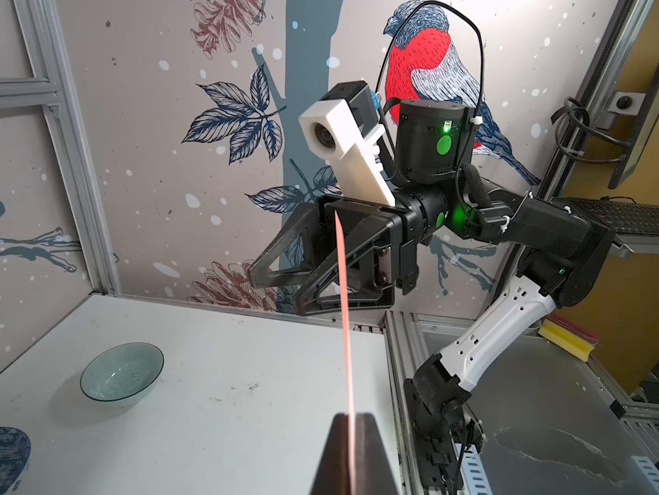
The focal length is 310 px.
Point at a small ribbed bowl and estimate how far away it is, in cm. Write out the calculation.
Position in the image: (118, 377)
Edges: (96, 357), (151, 388)
Span in the image = √((151 - 96)² + (388 - 357)²) = 63 px
Actual span ≈ 10.4 cm
Depth = focal length × actual span / span in the image = 310 × 10.4 / 63 = 51.2 cm
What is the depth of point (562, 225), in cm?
38.2
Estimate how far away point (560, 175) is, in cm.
66.7
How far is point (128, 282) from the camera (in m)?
0.792
